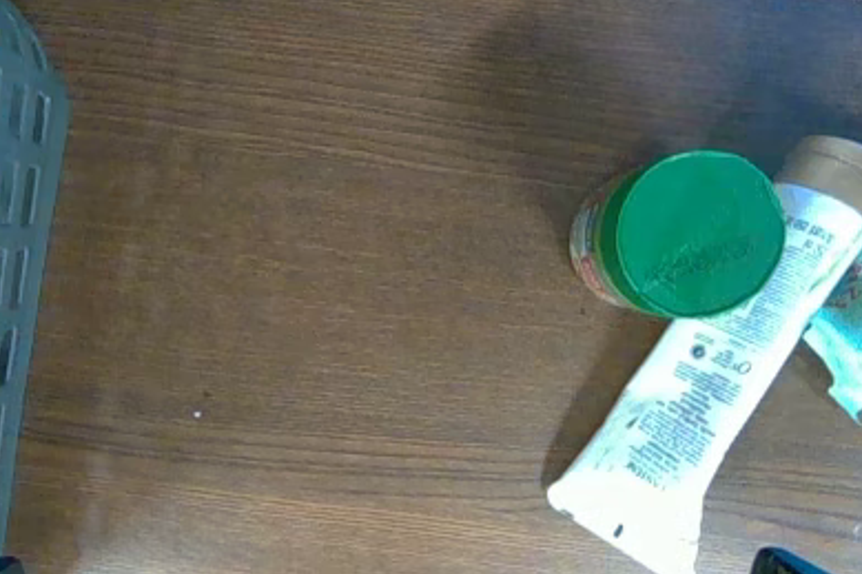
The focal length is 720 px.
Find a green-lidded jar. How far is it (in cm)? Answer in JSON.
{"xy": [681, 227], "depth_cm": 27.6}
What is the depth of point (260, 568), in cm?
38.1
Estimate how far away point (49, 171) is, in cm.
34.6
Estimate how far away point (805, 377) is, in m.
0.365
